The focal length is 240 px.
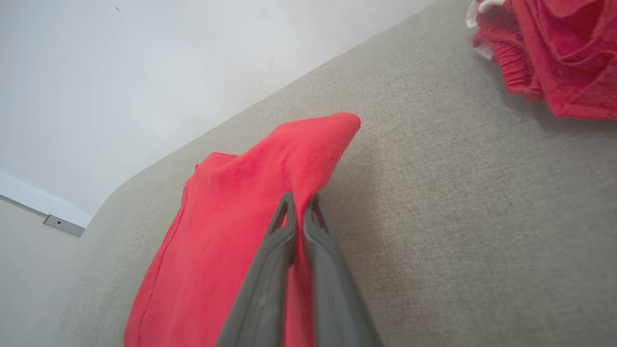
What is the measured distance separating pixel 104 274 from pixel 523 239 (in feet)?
1.535

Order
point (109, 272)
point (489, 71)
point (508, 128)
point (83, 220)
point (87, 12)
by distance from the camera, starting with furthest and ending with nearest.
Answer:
1. point (83, 220)
2. point (87, 12)
3. point (109, 272)
4. point (489, 71)
5. point (508, 128)

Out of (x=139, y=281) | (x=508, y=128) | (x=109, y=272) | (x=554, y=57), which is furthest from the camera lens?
(x=109, y=272)

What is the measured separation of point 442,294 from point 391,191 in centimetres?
7.0

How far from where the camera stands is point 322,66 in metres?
0.350

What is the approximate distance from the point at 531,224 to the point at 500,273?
0.030 m

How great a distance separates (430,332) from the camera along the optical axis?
0.381ft

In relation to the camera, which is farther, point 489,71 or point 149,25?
point 149,25

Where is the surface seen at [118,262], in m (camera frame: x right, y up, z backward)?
(-0.269, -0.101, -0.331)

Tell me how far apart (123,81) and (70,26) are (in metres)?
0.132

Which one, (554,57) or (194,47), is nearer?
(554,57)

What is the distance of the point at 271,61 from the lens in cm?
49.6

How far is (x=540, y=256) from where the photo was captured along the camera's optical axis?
10.8cm

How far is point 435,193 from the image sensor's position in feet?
0.487

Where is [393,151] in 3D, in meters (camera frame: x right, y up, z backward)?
(0.065, 0.031, -0.182)

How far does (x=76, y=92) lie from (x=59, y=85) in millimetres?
41

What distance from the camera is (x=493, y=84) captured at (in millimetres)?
169

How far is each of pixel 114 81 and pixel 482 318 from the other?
0.766m

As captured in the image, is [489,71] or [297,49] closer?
[489,71]

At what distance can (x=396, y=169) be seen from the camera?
17.2cm

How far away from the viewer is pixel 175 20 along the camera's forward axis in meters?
0.445

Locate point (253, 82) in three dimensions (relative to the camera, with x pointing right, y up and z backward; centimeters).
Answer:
(-12.3, 24.5, -53.3)

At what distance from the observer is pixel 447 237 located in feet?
0.436
